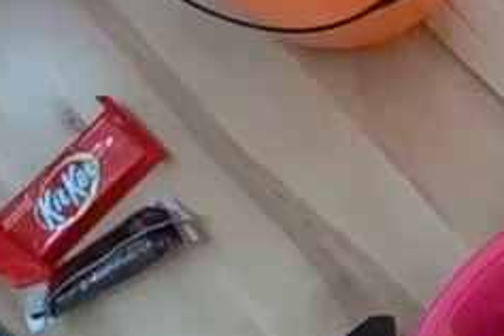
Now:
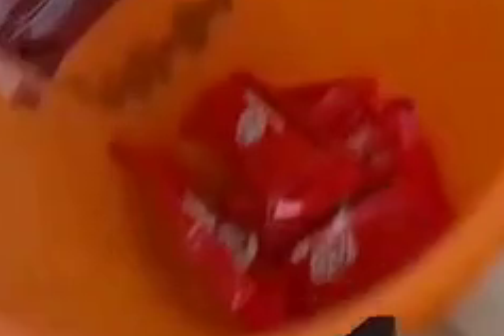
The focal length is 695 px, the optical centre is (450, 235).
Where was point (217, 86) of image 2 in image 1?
out of view
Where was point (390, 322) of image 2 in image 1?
on the gripper
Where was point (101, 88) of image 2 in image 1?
out of view
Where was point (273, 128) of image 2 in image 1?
out of view
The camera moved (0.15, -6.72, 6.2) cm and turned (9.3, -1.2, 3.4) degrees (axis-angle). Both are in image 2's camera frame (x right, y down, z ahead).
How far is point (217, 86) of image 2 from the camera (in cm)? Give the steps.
Same point in image 1: out of view, so can't triangulate
Depth ≈ 25.7 cm
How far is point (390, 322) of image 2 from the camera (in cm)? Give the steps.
Same point in image 1: it moves with the camera, so can't triangulate
Depth ≈ 10.1 cm
